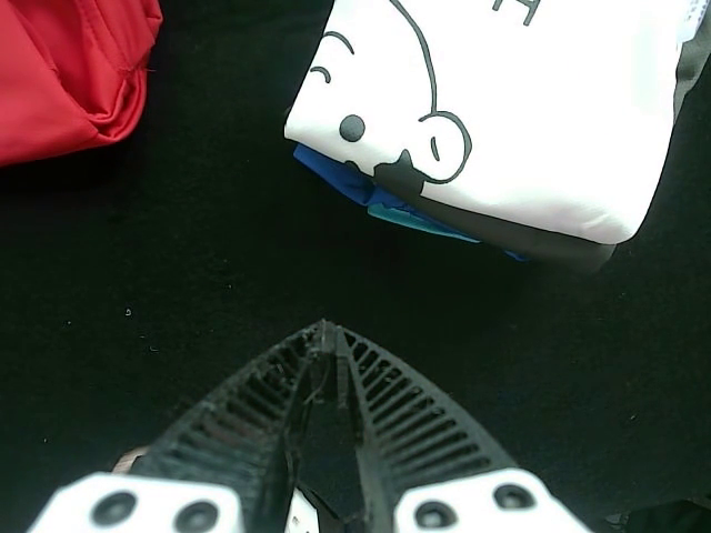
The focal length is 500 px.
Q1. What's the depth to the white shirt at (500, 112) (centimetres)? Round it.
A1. 20 cm

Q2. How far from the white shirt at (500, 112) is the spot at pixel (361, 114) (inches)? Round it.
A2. 2 in

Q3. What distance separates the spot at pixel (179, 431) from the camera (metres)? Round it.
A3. 0.09 m

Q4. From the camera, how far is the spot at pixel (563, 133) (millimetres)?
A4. 201 mm

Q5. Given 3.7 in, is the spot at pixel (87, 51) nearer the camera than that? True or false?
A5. false

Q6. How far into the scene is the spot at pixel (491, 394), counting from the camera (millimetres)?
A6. 298 mm

